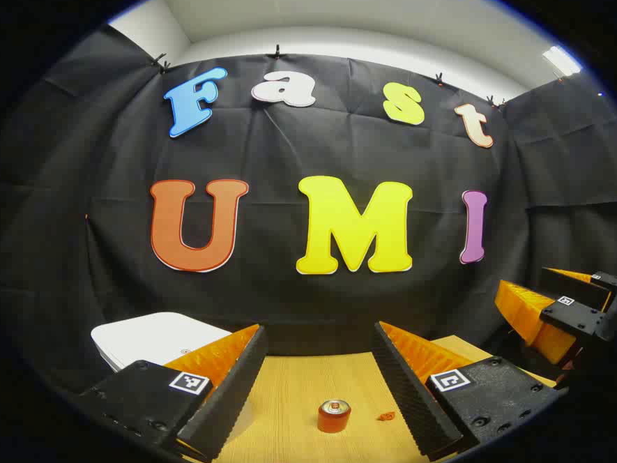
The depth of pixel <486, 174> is 621 millimetres.
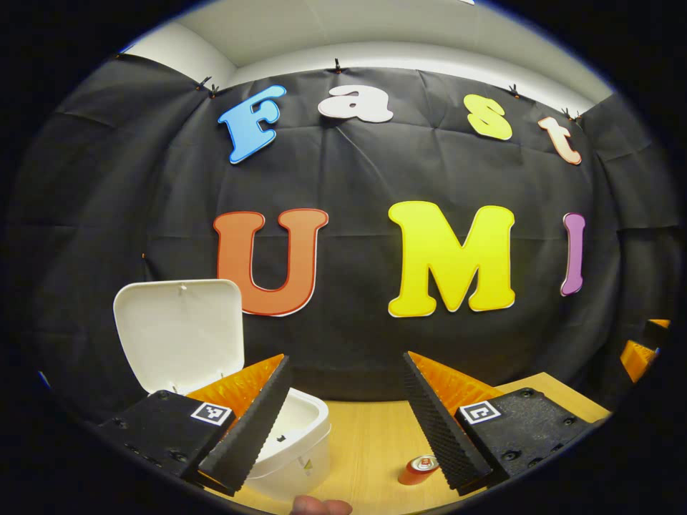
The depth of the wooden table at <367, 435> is 390 millimetres.
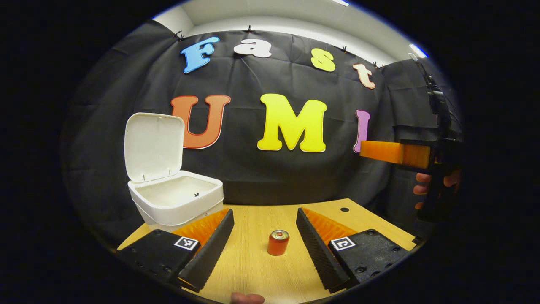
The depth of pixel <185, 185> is 357 millimetres.
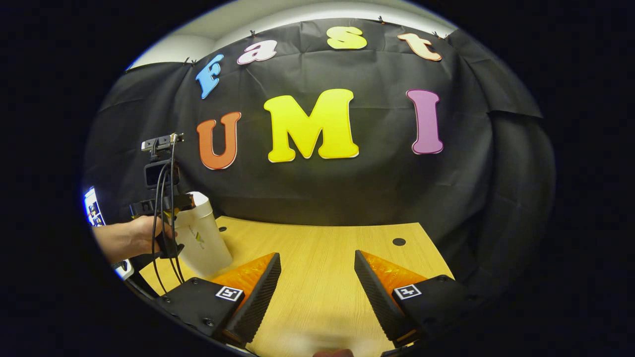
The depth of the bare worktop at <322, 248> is 551 millimetres.
